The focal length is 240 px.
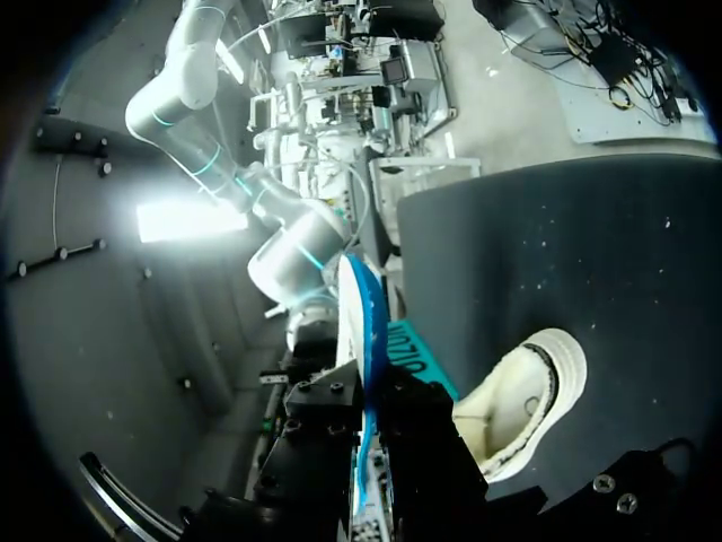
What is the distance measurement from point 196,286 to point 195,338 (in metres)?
0.732

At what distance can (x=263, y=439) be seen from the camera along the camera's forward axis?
8.845ft

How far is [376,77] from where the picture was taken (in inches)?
57.07

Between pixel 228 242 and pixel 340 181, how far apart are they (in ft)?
8.074

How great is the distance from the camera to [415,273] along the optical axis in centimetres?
62.1

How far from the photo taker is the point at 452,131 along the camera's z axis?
1443mm

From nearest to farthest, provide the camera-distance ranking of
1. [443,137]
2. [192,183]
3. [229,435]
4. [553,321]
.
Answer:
[553,321], [443,137], [229,435], [192,183]

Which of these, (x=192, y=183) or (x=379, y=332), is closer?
(x=379, y=332)

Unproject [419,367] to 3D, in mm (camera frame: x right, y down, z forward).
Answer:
(118, 206, 516)

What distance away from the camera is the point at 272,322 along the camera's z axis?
5.427 m

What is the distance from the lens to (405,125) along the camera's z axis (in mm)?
2301

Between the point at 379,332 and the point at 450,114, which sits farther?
the point at 450,114

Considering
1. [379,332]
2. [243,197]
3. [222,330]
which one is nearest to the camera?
[379,332]

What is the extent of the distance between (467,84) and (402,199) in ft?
4.091

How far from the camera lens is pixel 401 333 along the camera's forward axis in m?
0.687

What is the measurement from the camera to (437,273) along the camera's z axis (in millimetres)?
466

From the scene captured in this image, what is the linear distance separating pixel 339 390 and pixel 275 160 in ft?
4.734

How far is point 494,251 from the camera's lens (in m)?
0.258

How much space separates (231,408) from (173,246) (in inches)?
97.80

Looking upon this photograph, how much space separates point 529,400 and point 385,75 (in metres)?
1.980

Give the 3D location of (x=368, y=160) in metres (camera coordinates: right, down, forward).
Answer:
(0.003, -0.639, 1.194)

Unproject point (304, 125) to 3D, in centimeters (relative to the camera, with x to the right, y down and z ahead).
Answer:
(-48.9, -116.8, 151.7)

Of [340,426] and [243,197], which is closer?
[340,426]
